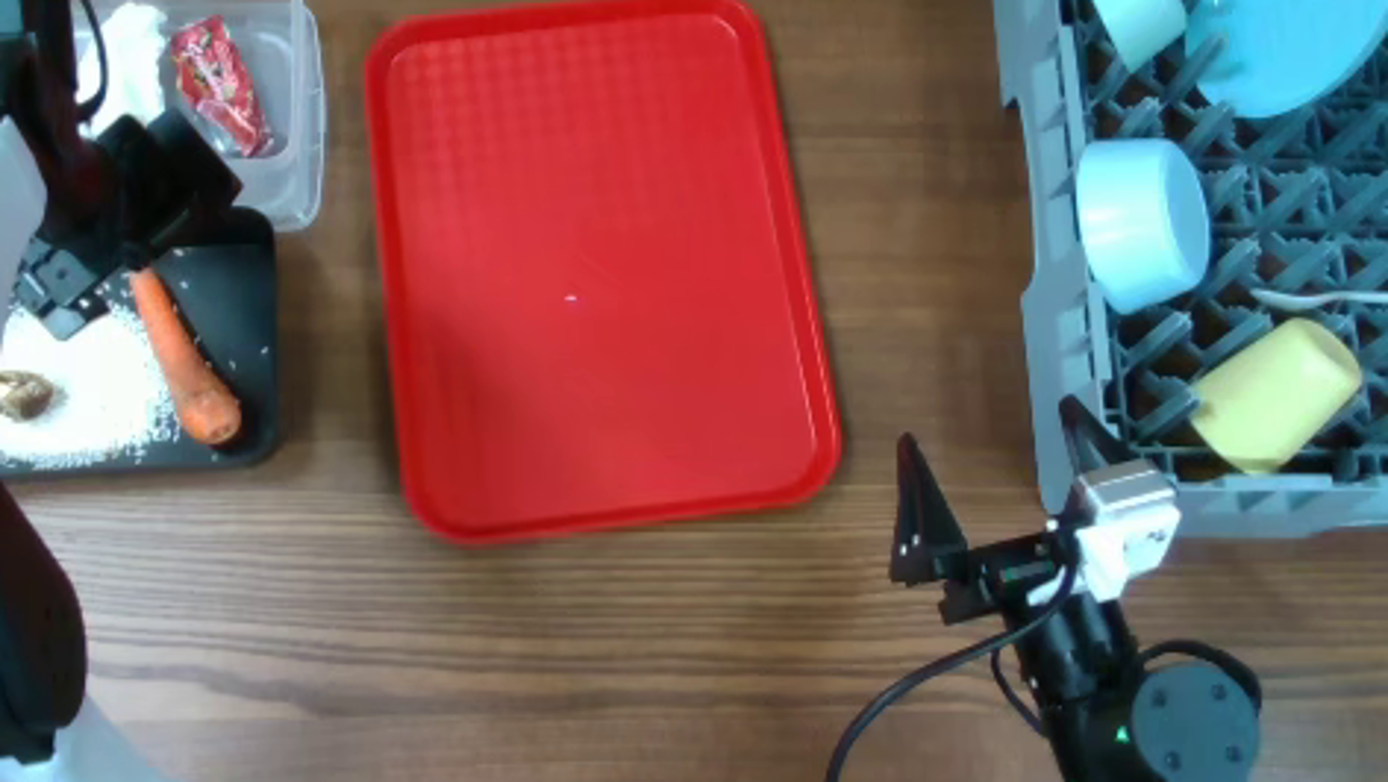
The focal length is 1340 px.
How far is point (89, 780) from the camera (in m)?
0.574
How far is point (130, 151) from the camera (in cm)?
76.1
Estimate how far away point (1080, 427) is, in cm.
73.7
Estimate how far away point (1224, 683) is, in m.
0.594
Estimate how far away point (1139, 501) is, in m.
0.702
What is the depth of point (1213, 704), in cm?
59.0
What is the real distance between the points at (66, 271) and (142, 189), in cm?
6.3
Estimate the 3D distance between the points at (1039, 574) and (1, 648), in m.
0.482
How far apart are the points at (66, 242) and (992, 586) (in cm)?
51.2
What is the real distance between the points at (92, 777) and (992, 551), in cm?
43.9
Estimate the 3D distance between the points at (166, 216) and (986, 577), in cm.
48.3
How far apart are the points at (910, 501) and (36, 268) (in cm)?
50.2
